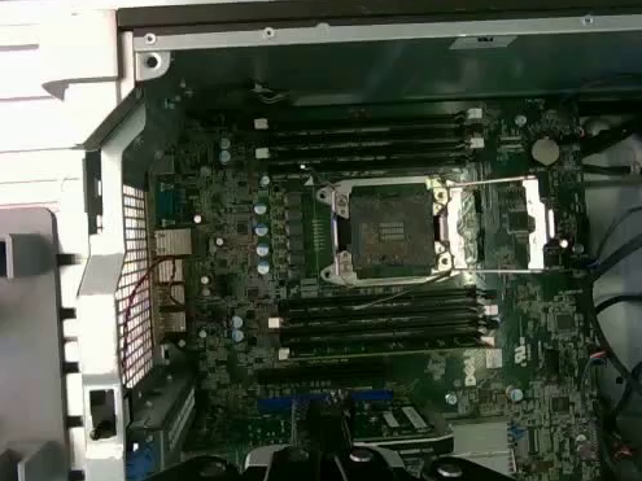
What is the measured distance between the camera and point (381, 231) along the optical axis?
1.200 ft

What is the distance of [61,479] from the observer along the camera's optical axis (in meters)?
0.36

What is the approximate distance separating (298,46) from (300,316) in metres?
0.20

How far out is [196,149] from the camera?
0.36m

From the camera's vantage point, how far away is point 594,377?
0.38m

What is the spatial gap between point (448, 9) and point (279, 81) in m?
0.11

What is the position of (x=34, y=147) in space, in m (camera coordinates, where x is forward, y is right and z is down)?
(0.365, -0.213, -0.069)

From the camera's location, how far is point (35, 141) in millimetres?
365

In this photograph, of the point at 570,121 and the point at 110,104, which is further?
the point at 570,121

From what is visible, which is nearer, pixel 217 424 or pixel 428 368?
pixel 217 424

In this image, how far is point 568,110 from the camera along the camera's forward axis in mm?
380

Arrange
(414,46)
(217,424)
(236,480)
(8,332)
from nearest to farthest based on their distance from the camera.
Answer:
1. (236,480)
2. (414,46)
3. (217,424)
4. (8,332)

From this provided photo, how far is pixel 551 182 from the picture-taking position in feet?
1.25

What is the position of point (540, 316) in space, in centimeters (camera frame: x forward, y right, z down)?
(38.0, 15.7, 5.5)

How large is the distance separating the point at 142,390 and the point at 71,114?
6.28 inches

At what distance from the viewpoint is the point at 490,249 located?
0.38 m

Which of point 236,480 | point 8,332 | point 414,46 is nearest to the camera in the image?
point 236,480

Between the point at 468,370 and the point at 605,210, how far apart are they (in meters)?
0.16

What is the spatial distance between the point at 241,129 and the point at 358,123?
0.271ft

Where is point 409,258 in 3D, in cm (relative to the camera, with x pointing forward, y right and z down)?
(36.7, 6.1, 1.3)

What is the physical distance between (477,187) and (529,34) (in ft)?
0.53

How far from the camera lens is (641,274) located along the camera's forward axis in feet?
1.31
